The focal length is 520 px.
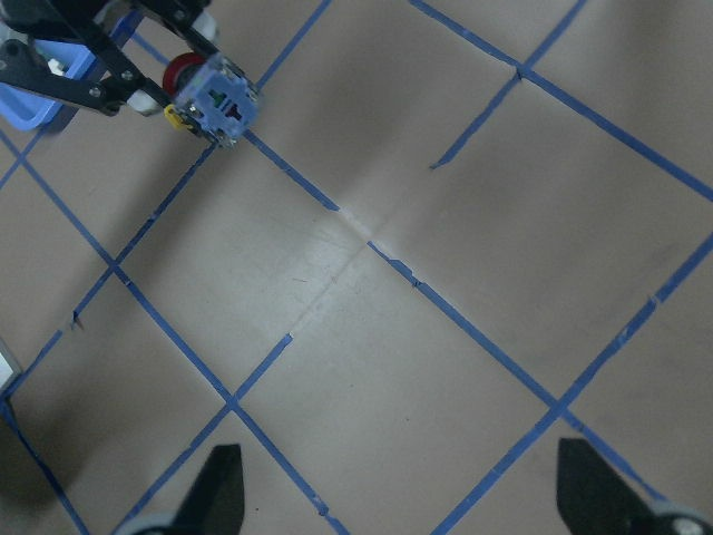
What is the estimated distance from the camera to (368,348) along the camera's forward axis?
54.9 cm

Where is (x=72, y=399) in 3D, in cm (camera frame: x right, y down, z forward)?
(-36.0, 16.6, 65.0)

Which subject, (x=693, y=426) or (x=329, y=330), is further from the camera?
(x=329, y=330)

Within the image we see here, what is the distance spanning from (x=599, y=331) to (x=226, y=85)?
392mm

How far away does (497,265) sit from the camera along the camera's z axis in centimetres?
52.2

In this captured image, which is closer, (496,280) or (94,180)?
(496,280)

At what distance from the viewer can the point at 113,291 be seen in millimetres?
655

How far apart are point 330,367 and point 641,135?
0.388 metres

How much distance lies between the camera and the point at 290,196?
1.970ft

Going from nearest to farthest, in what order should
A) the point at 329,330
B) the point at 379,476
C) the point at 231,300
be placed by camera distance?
the point at 379,476, the point at 329,330, the point at 231,300

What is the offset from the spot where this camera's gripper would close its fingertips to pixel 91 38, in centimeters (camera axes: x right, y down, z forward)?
(-16.8, -19.1, 14.1)

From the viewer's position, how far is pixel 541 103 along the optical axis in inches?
20.90

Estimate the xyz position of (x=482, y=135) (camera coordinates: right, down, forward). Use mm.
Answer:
(130, -139, 544)

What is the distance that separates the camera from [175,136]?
660 mm

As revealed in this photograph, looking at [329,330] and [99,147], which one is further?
[99,147]

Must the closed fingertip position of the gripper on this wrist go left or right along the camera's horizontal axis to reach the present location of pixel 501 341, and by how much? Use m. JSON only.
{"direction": "right", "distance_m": 0.129}

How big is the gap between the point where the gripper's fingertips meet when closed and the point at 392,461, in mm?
391

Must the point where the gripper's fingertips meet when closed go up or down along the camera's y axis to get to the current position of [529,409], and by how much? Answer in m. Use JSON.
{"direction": "down", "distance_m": 0.078}

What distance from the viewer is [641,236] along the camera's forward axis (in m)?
0.487

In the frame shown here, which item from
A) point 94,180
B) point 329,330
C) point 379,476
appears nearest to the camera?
point 379,476

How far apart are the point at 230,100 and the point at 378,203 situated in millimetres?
278

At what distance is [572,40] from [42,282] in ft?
2.322

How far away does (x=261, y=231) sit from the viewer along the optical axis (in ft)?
1.985

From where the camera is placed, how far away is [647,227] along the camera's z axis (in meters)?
0.486

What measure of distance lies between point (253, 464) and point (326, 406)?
10.7 cm

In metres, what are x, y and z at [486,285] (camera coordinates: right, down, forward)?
(0.128, 0.018, 0.522)

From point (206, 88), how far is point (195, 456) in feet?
1.454
